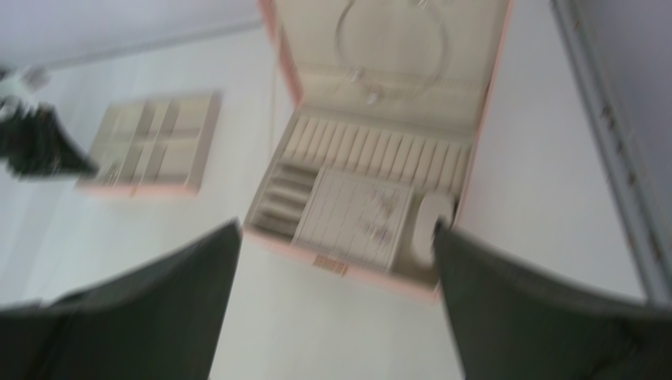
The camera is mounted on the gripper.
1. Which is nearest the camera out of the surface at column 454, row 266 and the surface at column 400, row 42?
It looks like the surface at column 454, row 266 is nearer.
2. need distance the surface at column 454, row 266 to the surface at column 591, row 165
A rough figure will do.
About 39 cm.
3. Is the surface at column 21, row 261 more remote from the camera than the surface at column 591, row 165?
Yes
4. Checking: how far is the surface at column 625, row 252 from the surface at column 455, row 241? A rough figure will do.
Roughly 36 cm.
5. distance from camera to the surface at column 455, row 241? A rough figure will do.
The depth is 12 cm.
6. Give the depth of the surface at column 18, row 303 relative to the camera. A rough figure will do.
Close to 53 cm.
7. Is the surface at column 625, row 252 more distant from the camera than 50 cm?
No
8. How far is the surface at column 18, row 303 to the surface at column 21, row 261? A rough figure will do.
About 7 cm apart.
